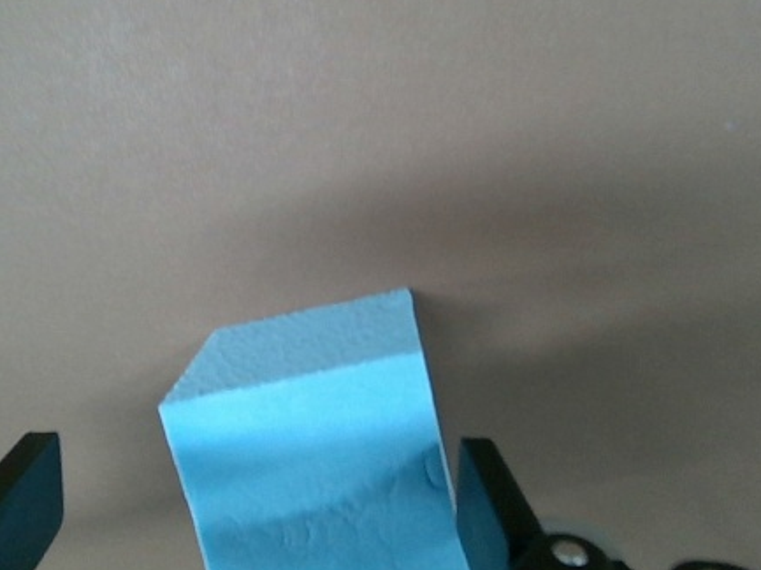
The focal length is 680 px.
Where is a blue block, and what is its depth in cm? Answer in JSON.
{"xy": [299, 419], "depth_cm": 14.8}
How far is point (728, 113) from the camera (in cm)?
18.9
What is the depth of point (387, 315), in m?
0.18
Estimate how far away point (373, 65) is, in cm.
19.7
